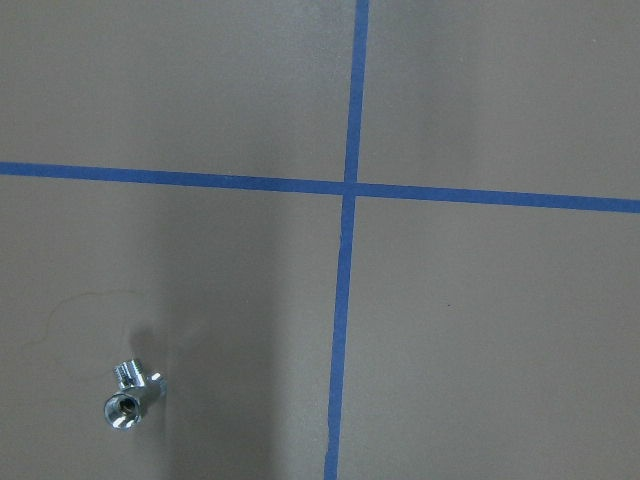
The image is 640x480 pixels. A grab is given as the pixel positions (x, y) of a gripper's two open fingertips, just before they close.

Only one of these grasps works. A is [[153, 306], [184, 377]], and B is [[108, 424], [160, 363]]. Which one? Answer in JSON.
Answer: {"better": "B", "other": "misses"}

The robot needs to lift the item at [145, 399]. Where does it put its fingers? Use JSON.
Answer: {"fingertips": [[117, 352], [148, 423]]}

